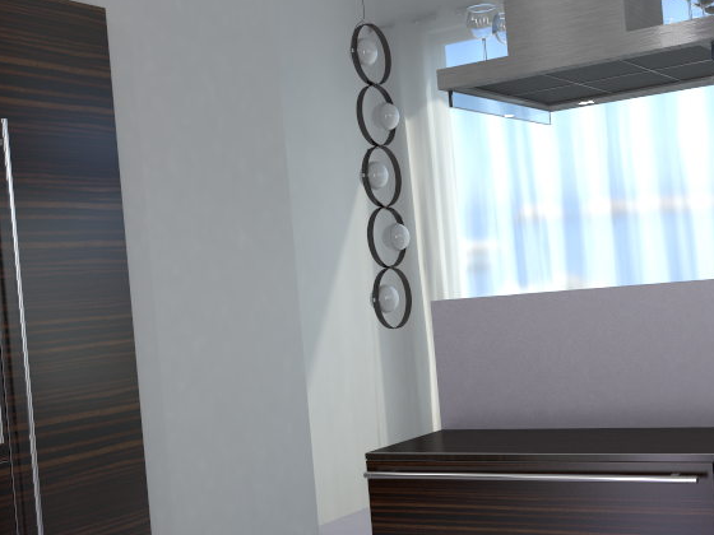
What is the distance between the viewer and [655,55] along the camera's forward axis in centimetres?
364

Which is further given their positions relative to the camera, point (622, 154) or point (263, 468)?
point (622, 154)

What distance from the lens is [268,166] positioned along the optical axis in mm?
5160

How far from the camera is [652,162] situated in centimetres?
643

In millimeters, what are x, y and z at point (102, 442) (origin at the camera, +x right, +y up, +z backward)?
(-915, -634, -4146)

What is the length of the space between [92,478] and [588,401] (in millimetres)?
1790

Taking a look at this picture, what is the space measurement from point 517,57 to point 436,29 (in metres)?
3.58

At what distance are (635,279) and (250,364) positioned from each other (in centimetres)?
267

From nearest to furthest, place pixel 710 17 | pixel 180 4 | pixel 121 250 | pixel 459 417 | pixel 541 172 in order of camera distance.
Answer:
pixel 710 17 → pixel 459 417 → pixel 121 250 → pixel 180 4 → pixel 541 172

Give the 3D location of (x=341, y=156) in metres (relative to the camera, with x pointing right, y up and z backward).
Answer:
(-0.10, 0.70, -7.15)

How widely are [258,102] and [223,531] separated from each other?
6.20 ft

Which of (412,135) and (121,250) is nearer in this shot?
(121,250)

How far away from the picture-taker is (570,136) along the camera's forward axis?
22.2ft

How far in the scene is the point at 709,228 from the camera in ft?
20.5

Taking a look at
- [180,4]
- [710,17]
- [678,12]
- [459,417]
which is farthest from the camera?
[678,12]

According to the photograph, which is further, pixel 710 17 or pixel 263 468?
pixel 263 468

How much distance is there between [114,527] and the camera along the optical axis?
13.6 feet

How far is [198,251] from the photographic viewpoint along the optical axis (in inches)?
186

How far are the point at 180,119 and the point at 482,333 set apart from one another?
1.69 meters

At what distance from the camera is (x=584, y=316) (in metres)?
3.58

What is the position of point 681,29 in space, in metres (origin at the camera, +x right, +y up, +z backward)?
(1.00, 0.73, -3.44)

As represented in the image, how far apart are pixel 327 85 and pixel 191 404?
9.92 ft

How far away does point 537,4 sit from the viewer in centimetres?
371
